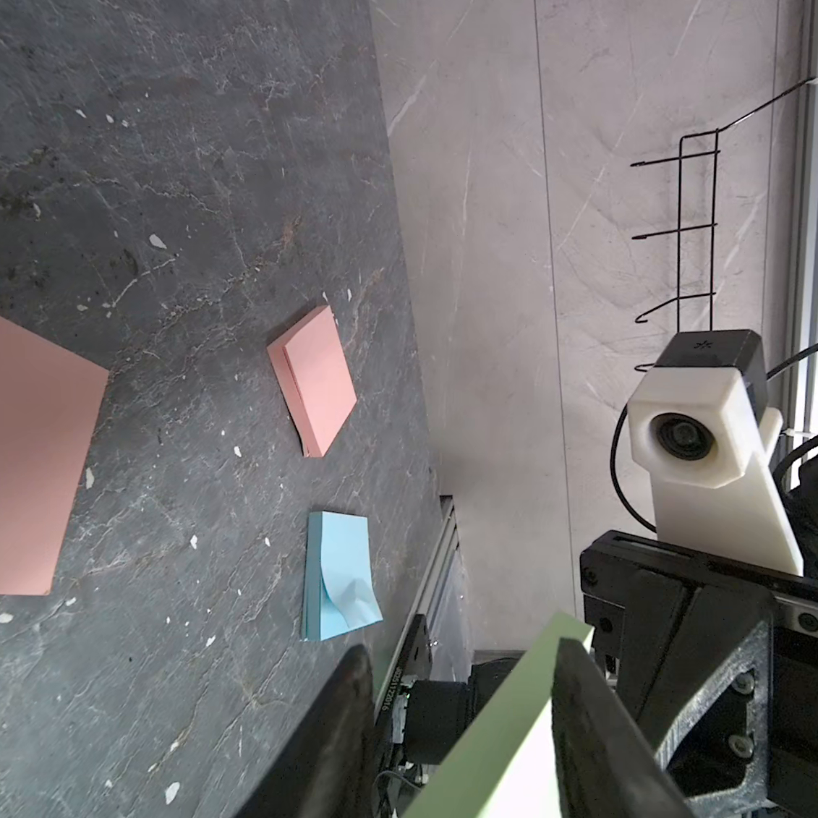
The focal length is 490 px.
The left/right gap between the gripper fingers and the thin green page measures 0.3 cm right.
